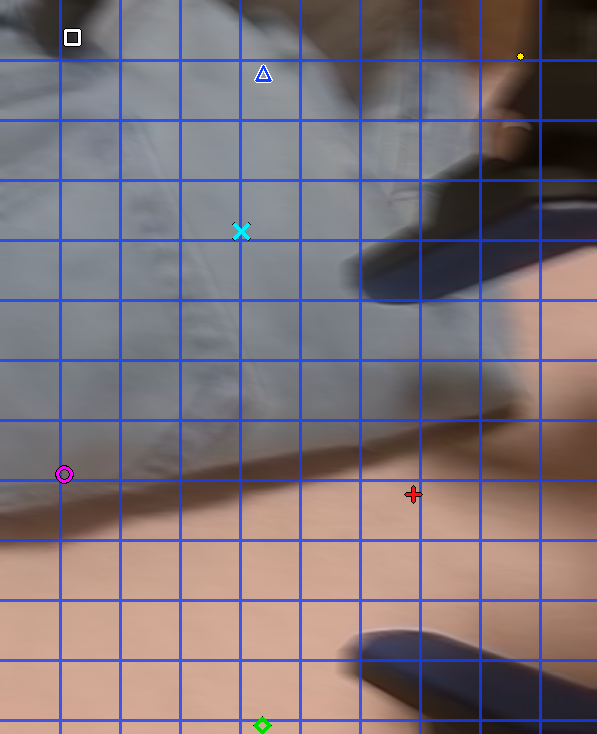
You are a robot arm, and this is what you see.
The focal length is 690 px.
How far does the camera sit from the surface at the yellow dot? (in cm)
23.3 centimeters.
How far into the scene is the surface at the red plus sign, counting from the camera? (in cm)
16.8 centimeters.
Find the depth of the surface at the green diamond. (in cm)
15.1 centimeters.
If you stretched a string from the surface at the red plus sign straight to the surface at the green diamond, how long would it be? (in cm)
6.8 centimeters.
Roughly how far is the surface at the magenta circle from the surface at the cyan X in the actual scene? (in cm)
7.8 centimeters.
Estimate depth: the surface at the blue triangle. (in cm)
16.2 centimeters.
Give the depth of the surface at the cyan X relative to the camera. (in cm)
16.2 centimeters.
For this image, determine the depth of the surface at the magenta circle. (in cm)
17.3 centimeters.
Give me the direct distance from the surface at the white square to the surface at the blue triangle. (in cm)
5.7 centimeters.
